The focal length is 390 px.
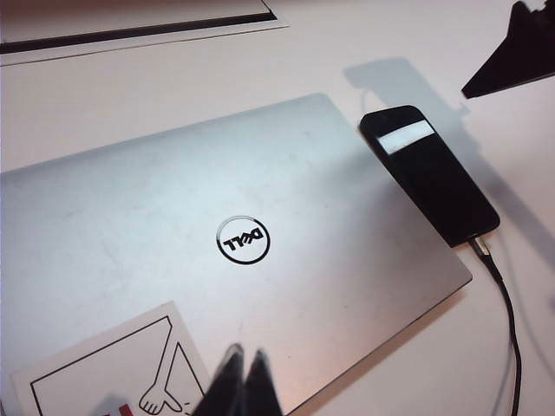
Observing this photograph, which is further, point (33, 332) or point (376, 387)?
point (376, 387)

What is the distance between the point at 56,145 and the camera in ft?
1.027

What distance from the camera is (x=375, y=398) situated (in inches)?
10.79

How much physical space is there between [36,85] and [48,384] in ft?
0.828

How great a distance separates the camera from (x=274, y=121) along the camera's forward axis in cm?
36.3

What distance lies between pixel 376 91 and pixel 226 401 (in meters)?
0.442

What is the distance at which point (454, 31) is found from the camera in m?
0.598

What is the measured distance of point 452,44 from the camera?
0.574 metres

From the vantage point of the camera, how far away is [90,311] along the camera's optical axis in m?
0.237

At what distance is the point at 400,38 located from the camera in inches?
21.41

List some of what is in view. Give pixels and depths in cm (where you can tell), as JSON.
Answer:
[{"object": "phone", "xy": [429, 175], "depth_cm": 39.5}, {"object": "table", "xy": [121, 78], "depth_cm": 36.9}, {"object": "closed silver laptop", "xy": [216, 260], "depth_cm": 27.5}, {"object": "charging cable", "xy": [511, 321]}, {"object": "white sticker", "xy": [112, 373], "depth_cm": 22.3}]

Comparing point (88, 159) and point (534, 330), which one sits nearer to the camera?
point (88, 159)

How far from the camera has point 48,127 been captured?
31.9cm

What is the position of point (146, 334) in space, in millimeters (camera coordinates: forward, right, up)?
(238, -83, -76)

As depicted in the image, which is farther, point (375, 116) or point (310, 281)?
point (375, 116)

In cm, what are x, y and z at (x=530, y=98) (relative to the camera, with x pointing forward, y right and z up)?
(55.3, 34.3, 15.5)

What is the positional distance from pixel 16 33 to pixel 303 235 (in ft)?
1.069

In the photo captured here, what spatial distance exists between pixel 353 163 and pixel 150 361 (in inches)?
9.22
